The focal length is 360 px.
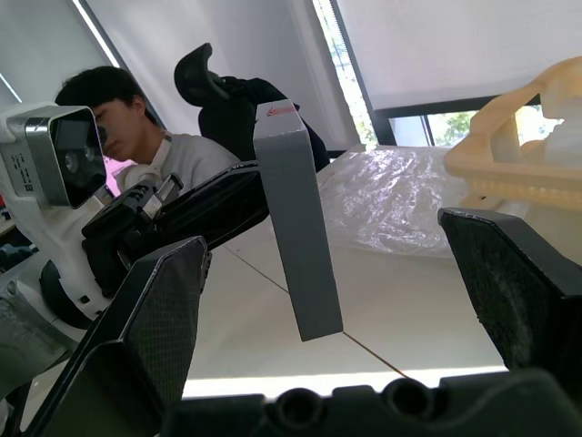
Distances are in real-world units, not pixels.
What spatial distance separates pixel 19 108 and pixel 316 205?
0.130 m

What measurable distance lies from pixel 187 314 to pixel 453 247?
74mm

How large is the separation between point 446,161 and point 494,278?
36.5 cm

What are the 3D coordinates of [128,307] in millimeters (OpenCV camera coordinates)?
(-31, 17, 68)

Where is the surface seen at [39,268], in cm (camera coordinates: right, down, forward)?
(-12.7, 2.6, 17.8)

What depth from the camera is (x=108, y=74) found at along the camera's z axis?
0.839 meters

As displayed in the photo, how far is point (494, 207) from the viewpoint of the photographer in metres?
0.380

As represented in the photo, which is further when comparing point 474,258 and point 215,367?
point 215,367

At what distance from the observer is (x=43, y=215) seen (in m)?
0.147

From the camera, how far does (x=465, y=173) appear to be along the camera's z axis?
0.393m

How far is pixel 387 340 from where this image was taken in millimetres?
341

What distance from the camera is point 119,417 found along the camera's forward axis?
0.066 meters

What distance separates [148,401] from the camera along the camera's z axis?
0.068 m

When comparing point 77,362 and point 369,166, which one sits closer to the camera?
point 77,362

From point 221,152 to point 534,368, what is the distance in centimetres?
90.2

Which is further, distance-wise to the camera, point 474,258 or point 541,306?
point 474,258

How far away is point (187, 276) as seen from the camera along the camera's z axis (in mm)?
93
